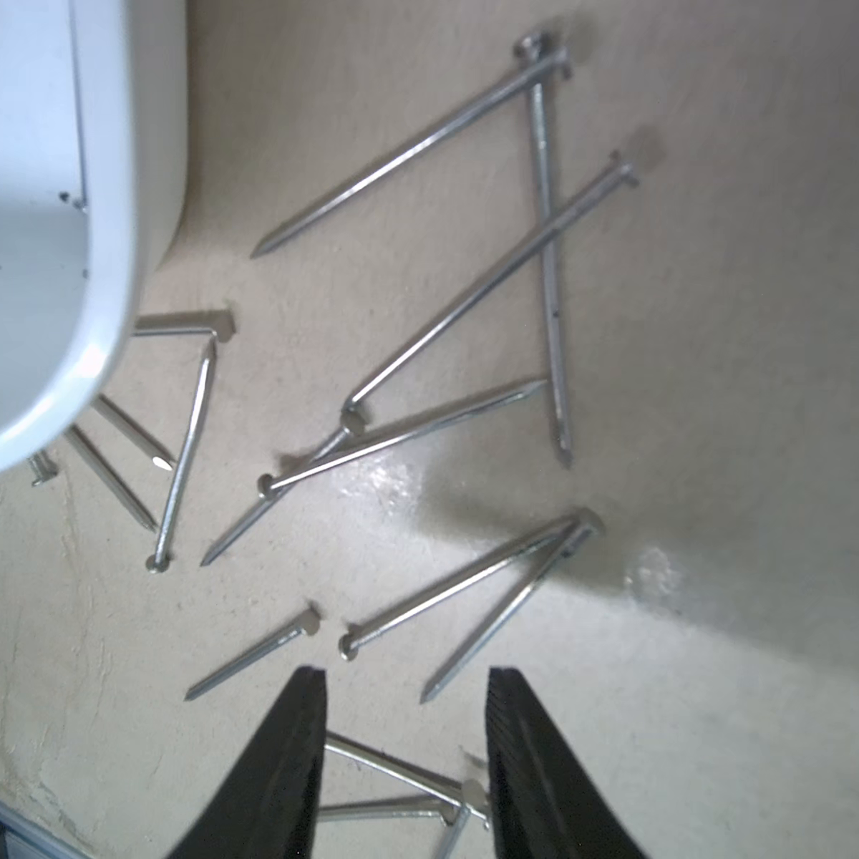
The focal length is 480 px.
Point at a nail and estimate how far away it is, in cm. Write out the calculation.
Location: (508, 87)
Opposite edges: (260, 241), (568, 55)
Apparent size = √((568 − 260)² + (241 − 55)²) = 360 px
True size ≈ 7.2 cm
Depth = focal length × true size ÷ apparent size = 480 × 7.2 ÷ 360 = 9.6 cm
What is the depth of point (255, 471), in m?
0.135
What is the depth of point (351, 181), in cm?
10.3
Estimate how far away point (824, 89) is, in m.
0.076
